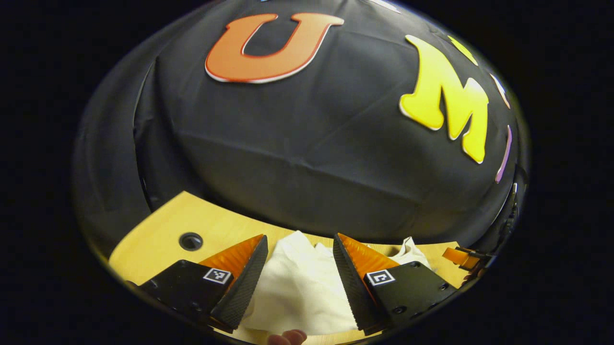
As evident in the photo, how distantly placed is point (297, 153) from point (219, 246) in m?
0.278

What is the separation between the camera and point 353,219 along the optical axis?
12.55 inches

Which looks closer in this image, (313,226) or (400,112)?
(400,112)

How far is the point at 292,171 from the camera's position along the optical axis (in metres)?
0.276

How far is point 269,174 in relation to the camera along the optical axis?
28.8cm

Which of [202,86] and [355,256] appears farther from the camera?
[202,86]

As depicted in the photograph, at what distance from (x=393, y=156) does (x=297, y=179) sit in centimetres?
18.1

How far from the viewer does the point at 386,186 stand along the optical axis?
26.8 centimetres

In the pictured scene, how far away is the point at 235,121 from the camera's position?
9.31 inches

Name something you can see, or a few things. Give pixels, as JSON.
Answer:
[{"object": "wooden counter", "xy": [158, 239]}]

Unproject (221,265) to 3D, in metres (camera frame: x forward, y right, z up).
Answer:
(0.074, -0.057, -0.068)

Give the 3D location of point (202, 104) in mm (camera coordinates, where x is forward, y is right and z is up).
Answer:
(212, -199, 154)

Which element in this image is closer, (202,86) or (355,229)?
(202,86)

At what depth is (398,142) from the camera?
0.225 meters

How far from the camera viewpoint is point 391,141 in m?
0.226

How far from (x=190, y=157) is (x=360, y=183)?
0.376 metres

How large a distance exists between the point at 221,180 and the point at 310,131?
0.744 ft

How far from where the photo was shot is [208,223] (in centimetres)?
29.4
